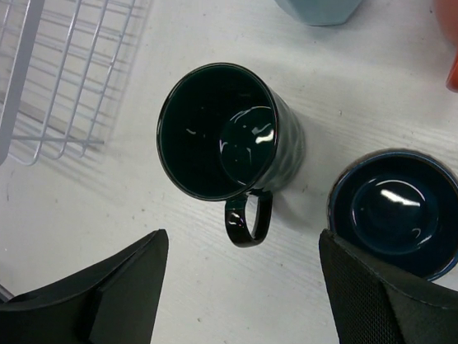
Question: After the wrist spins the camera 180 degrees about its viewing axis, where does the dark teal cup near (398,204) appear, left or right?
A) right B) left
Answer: B

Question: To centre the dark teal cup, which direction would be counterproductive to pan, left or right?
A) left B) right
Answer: A

